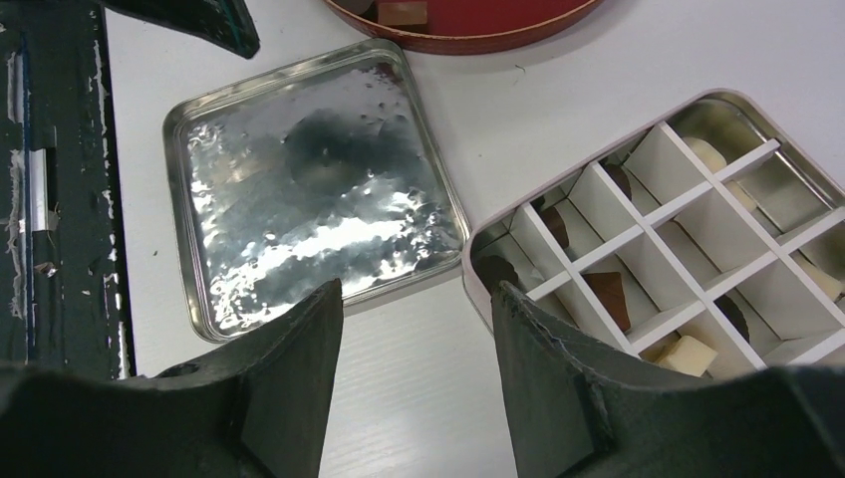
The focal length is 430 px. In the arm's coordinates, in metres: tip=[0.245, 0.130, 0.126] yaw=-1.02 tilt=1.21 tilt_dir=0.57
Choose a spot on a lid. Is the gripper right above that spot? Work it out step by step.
Lid: at (315, 199)
Going straight down, the gripper lands at: (430, 329)
Offset right in the picture ≈ -0.078 m
Offset up in the picture ≈ 0.089 m
Picture right, in the arm's axes = (cos(yaw), sin(yaw)) = (cos(-1.02), sin(-1.02)) = (0.523, -0.852)
Picture up, in the arm's axes = (-sin(yaw), cos(yaw)) = (0.852, 0.523)
Move = offset right · picture right + offset up · picture up = -0.078 · (0.523, -0.852) + 0.089 · (0.852, 0.523) = (0.035, 0.113) m
New position = tip + move = (0.245, 0.130) + (0.035, 0.113) = (0.280, 0.243) m
Distance to move = √(0.035² + 0.113²) = 0.118 m
Lined up (within 0.02 m)? 0.118 ≥ 0.02, so no
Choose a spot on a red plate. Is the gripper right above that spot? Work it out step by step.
Red plate: at (476, 27)
Going straight down, the gripper lands at: (430, 329)
Offset right in the picture ≈ 0.038 m
Offset up in the picture ≈ 0.226 m
Picture right, in the arm's axes = (cos(yaw), sin(yaw)) = (cos(-1.02), sin(-1.02)) = (0.523, -0.852)
Picture up, in the arm's axes = (-sin(yaw), cos(yaw)) = (0.852, 0.523)
Move = offset right · picture right + offset up · picture up = 0.038 · (0.523, -0.852) + 0.226 · (0.852, 0.523) = (0.212, 0.086) m
New position = tip + move = (0.245, 0.130) + (0.212, 0.086) = (0.457, 0.216) m
Distance to move = √(0.212² + 0.086²) = 0.229 m
Lined up (within 0.02 m)? 0.229 ≥ 0.02, so no
